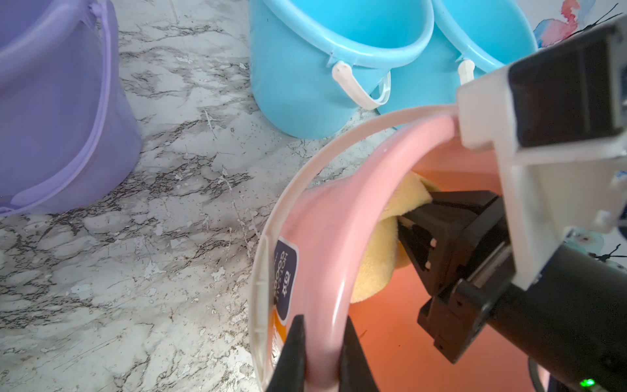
Which sits in front relative to the camera, the point at (196,343) or the point at (509,198)?

point at (509,198)

Which sits in front relative to the camera, the point at (354,58) or the point at (420,157)?

point at (420,157)

Which sits in front relative to the camera, the point at (557,38) or the point at (534,158)?

point at (534,158)

the depth at the point at (86,136)? Answer in mm. Just the number.

164

What's the distance between the point at (420,157) and the point at (509,198)? Answer in mm. Just the number.

38

